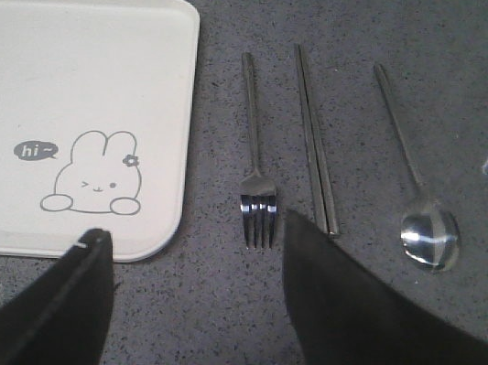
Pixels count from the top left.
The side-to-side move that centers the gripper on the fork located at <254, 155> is 1.6 inches to the right.
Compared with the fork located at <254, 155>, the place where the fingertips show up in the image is lower.
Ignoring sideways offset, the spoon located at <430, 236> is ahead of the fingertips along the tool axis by 5.9 inches.
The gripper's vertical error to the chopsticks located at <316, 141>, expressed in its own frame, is 2.0 inches down.
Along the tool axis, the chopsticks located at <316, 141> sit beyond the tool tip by 8.5 inches.
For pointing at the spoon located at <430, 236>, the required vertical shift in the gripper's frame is down.
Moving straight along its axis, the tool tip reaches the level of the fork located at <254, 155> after 8.0 inches.
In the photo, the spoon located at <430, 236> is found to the right of the gripper.
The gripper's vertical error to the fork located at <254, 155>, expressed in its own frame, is 2.2 inches down.
